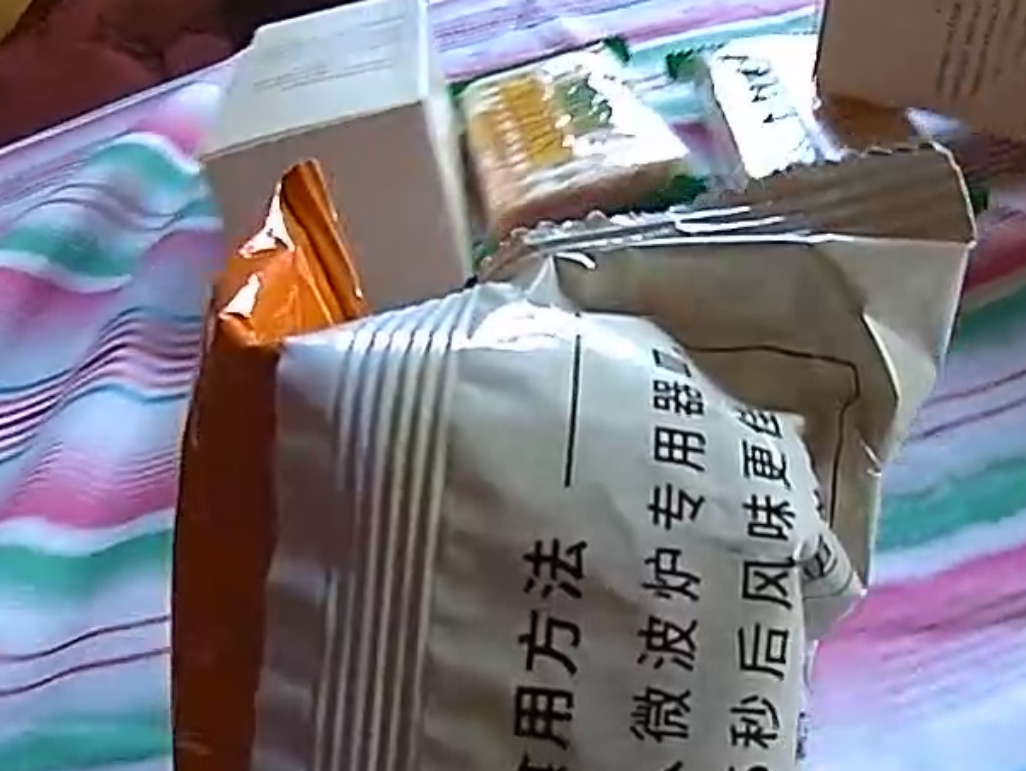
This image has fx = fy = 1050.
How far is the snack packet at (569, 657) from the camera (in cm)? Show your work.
True size: about 5.1 cm
Edge pixels: (176, 598), (803, 693)
Size in the image = sqrt((803 - 176)^2 + (693 - 598)^2) = 634 px
Distance from the camera = focal length * true size / size in the image = 1050 * 5.1 / 634 = 8.4 cm
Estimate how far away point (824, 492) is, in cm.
9.3
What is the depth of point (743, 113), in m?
0.24
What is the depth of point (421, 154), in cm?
20.8
